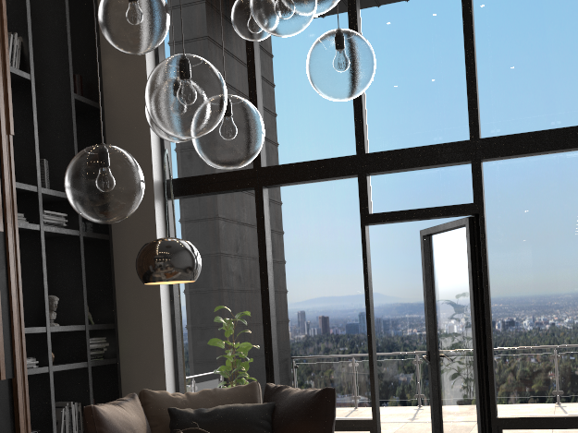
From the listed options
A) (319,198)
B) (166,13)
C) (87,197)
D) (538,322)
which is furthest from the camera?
(319,198)

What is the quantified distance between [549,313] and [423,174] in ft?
4.60

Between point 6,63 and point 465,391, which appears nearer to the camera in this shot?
point 6,63

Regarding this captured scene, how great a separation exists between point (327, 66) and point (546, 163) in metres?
3.70

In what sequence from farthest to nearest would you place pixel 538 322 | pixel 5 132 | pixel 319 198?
pixel 319 198
pixel 538 322
pixel 5 132

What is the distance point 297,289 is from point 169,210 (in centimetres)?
130

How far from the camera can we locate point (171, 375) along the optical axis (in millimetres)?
6638

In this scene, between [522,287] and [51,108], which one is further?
[51,108]

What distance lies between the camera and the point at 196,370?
22.1 feet

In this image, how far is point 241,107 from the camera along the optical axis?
260 cm

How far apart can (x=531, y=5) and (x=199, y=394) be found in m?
3.70

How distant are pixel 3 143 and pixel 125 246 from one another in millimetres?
1668

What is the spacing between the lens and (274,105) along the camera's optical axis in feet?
22.2

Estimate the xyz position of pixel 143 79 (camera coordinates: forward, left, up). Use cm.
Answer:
(686, 120, 111)

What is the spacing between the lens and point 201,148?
261 cm

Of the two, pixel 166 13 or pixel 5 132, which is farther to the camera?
pixel 5 132

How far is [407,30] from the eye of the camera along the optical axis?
21.2 feet

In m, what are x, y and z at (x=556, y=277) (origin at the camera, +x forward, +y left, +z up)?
(5.91, -1.94, -0.45)

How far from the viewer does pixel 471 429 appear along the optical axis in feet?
20.2

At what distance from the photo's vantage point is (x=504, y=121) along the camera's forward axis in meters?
6.15

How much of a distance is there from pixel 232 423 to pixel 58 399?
7.42 ft

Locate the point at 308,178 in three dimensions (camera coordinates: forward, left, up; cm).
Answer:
(649, -15, 29)

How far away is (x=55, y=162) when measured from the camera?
21.3 ft
